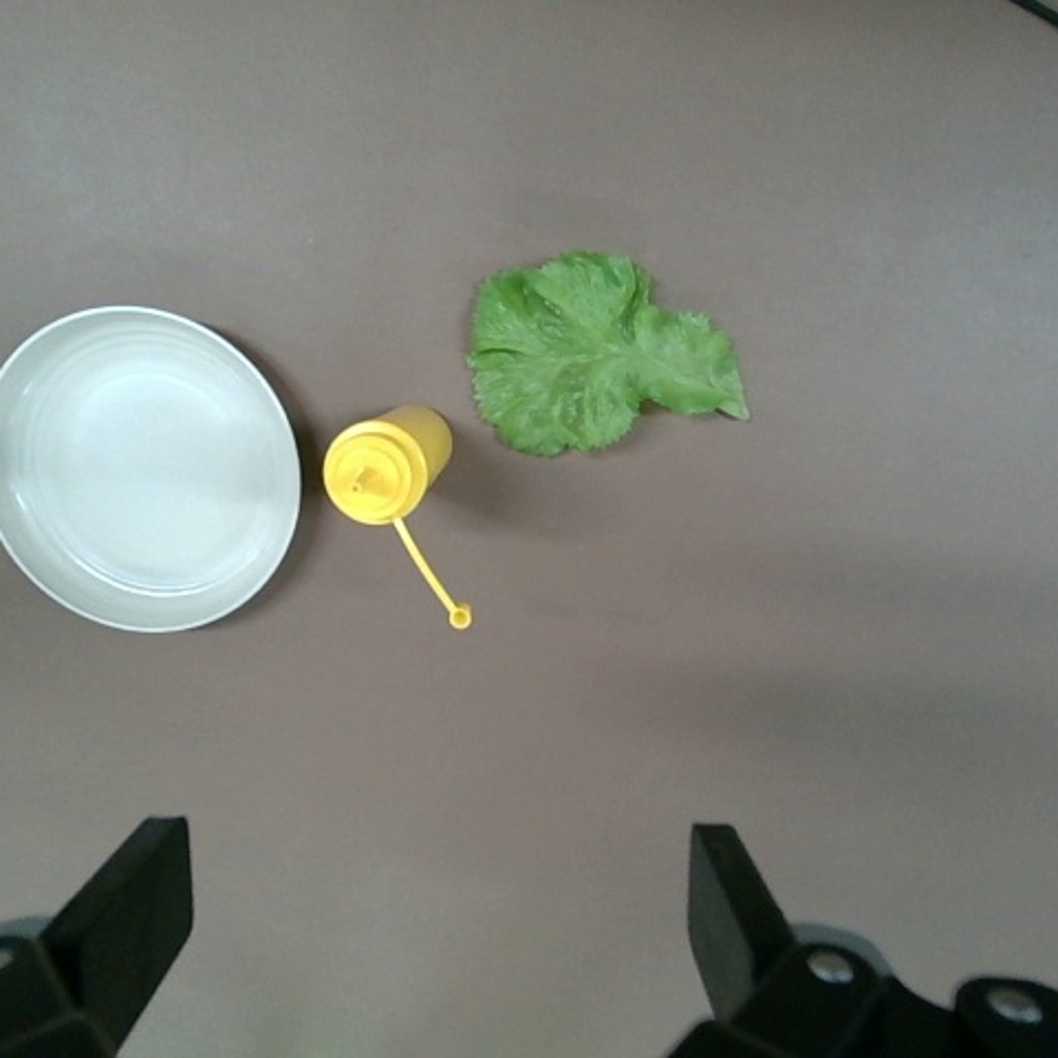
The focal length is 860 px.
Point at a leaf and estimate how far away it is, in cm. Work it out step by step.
Pixel: (574, 351)
Opposite edges: (475, 375), (709, 324)
Size in the image = √((709 - 475)² + (375 - 324)²) = 239 px
Physical size ≈ 14.0 cm
Distance = focal length · physical size / size in the image = 860 · 14.0 / 239 = 50.4 cm
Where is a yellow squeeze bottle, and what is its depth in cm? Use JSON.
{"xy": [382, 463], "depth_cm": 37.6}
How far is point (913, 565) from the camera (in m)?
0.529
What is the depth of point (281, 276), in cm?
50.6
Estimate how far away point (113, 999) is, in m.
0.120
